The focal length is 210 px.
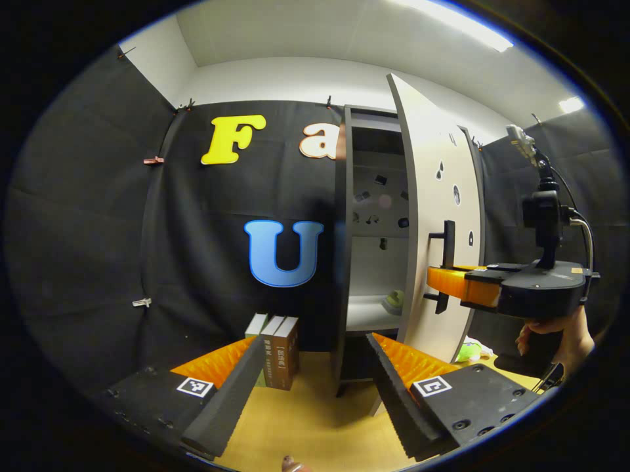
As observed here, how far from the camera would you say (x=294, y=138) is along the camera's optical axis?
90.6 centimetres

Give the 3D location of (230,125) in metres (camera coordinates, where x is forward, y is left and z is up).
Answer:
(0.826, 0.409, 0.610)

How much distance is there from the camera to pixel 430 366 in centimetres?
8.1

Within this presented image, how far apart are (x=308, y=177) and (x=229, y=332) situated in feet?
2.902

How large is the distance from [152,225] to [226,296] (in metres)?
0.484

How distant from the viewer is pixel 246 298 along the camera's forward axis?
830mm

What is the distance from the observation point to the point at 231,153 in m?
0.826

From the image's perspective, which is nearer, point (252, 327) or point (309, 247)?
point (252, 327)

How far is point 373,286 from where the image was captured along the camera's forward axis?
29.20 inches

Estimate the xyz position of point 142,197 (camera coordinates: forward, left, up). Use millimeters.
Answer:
(660, 735, 190)

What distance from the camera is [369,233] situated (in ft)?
2.456

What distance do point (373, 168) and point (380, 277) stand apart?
18.74 inches

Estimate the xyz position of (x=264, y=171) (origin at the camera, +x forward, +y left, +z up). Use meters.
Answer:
(0.865, 0.223, 0.323)

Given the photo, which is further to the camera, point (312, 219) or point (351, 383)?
point (312, 219)

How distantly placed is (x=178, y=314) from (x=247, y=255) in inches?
18.75

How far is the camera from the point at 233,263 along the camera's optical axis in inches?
32.43

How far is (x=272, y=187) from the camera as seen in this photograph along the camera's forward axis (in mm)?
872

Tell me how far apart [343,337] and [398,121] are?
2.209 feet

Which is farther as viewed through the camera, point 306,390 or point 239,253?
point 239,253

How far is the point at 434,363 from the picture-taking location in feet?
0.273

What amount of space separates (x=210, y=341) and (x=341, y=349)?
71.6 cm
